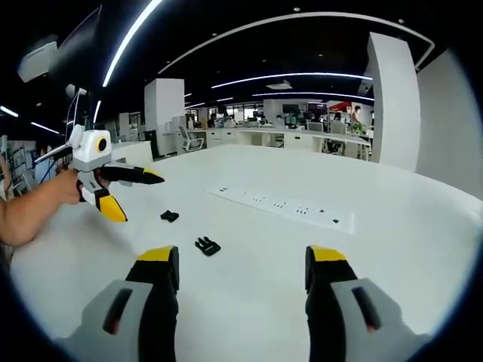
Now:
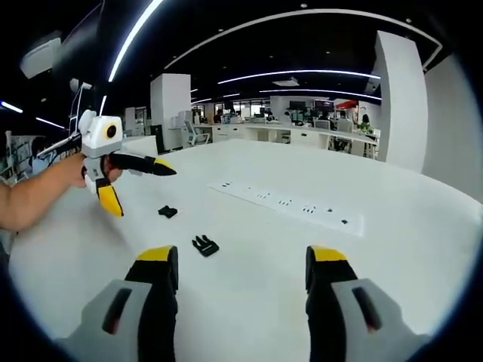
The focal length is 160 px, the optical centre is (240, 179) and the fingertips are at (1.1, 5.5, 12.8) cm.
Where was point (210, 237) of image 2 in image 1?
[211, 238]
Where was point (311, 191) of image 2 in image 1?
[304, 194]
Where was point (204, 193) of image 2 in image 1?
[202, 198]
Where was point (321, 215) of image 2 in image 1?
[313, 215]
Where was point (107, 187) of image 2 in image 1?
[107, 197]
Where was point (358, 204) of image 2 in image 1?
[350, 205]
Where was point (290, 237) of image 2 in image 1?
[287, 238]
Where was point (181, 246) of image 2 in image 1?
[182, 247]
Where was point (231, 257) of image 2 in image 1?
[231, 257]
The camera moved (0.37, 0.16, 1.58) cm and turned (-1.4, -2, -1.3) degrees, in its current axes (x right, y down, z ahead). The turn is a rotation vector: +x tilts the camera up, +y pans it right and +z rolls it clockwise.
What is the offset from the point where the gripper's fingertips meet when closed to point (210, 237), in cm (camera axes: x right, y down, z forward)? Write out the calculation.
Match in image 1: (211, 238)
Lens distortion: small
With the camera's turn undone = (211, 238) rotated by (1.4, 2, 1.3) degrees = (216, 233)
Parallax in x = 216 - 210 = 6 px, too small to triangulate
Depth by eye ≈ 18.0 cm
Right of the camera ≈ -3.6 cm
Down from the camera ≈ 6.8 cm
Offset = (right, down, depth) - fingertips = (-3.6, 6.8, 18.0) - (1.1, 5.5, 12.8) = (-4.7, 1.3, 5.2) cm
Would the fingertips close on that exact spot? no
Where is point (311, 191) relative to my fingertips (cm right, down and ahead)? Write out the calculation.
Match in image 1: (304, 194)
Lens distortion: small
With the camera's turn undone = (304, 194) rotated by (1.4, 2, 1.3) degrees = (310, 192)
Parallax in x = 310 - 311 = -1 px, too small to triangulate
Depth by eye ≈ 28.1 cm
Right of the camera ≈ 13.4 cm
Down from the camera ≈ 2.3 cm
Offset = (right, down, depth) - fingertips = (13.4, 2.3, 28.1) - (1.1, 5.5, 12.8) = (12.3, -3.2, 15.3) cm
Would the fingertips close on that exact spot? no
